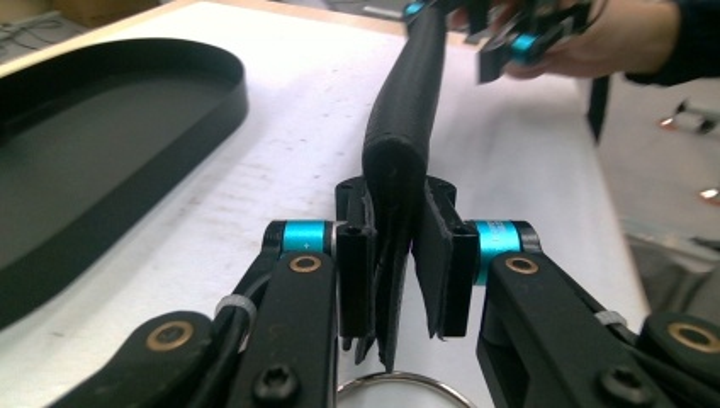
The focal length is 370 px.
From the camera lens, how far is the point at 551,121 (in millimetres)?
337

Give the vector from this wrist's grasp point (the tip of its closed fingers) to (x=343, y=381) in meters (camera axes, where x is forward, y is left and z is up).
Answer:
(0.043, 0.017, -0.068)

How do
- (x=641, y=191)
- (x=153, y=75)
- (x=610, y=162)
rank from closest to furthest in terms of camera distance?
(x=153, y=75) → (x=641, y=191) → (x=610, y=162)

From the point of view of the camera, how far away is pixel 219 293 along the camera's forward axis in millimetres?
183

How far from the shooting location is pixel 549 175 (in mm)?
275

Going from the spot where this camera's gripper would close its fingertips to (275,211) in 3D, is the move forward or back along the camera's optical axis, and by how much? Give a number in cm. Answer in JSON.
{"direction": "forward", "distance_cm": 11.3}

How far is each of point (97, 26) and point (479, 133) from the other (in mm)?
2542

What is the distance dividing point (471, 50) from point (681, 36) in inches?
8.45

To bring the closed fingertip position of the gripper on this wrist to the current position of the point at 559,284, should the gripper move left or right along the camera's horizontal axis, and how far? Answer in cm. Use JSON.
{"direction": "right", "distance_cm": 2.6}

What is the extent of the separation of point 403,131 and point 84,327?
0.559 ft

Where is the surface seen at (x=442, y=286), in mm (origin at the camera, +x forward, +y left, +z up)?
(79, -18, -18)

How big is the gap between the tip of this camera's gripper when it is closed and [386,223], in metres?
0.019

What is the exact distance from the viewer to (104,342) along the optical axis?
16.0 cm

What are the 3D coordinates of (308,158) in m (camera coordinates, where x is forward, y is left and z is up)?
(0.267, 0.038, 0.033)

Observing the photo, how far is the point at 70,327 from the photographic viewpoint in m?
0.164

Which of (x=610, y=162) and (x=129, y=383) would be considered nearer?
(x=129, y=383)

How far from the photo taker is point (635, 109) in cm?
196.4

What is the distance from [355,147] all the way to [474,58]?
23.9 centimetres

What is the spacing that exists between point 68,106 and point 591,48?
0.414 m

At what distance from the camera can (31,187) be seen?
22.5 centimetres

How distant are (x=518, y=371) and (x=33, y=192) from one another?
27.8 centimetres

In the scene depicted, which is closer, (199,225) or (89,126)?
(199,225)

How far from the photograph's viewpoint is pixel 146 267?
0.190m

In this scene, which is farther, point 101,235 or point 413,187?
point 101,235

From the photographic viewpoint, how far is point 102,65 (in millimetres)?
319

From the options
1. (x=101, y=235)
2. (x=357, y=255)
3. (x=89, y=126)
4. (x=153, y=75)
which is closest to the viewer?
(x=357, y=255)

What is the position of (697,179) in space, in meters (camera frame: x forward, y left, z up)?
(1.535, -1.413, 0.103)
